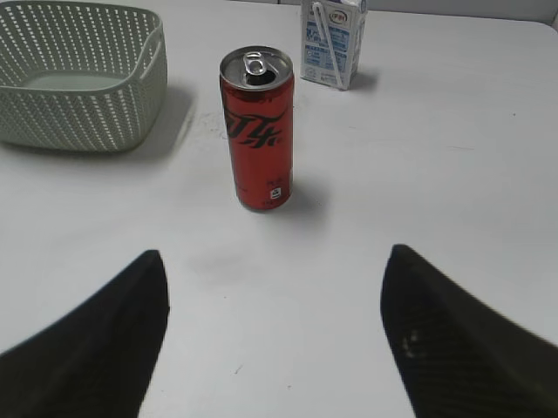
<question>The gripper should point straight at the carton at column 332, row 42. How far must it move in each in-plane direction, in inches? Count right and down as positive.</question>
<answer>(+2.9, -1.0)</answer>
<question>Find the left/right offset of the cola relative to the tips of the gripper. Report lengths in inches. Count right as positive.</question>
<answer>-0.4</answer>
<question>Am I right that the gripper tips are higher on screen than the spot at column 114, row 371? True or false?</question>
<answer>true</answer>
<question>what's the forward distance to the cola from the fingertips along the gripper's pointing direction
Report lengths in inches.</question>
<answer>9.2</answer>
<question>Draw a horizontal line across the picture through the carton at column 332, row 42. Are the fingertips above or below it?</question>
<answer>below</answer>
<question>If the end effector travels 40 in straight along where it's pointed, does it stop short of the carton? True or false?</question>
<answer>false</answer>
